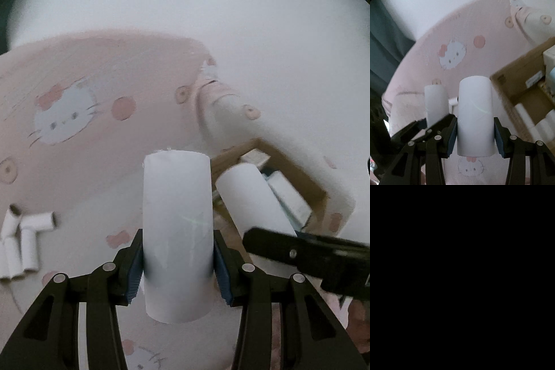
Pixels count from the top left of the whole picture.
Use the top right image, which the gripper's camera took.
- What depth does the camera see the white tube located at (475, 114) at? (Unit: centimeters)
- 10.3 cm.
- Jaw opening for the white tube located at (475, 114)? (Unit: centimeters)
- 4.5 cm.
